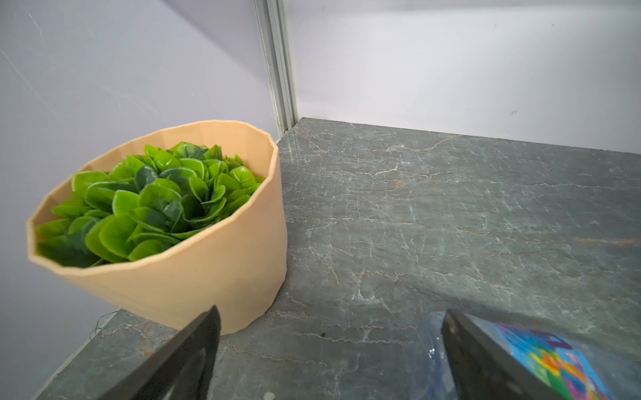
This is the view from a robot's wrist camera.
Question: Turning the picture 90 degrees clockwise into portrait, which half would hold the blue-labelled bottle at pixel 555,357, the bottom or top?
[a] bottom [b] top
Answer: a

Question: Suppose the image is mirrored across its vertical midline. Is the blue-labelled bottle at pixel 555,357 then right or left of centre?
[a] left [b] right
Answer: a

